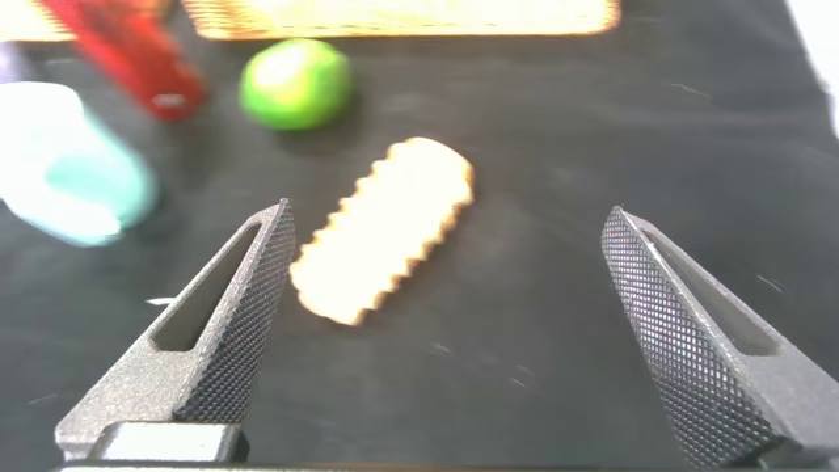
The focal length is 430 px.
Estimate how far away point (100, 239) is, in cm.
32.0
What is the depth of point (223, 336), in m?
0.085
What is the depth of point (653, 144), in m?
0.311
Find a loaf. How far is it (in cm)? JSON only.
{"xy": [383, 230], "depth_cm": 29.4}
